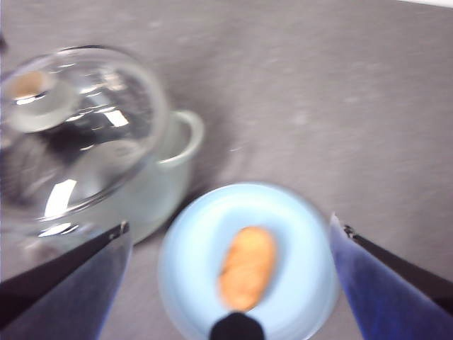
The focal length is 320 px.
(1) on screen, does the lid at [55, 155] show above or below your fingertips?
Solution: above
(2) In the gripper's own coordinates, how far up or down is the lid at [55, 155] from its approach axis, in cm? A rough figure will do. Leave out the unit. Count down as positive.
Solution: 7
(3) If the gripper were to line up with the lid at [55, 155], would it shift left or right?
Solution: left
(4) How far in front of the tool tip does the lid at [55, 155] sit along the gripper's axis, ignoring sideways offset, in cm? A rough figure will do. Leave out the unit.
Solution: 30
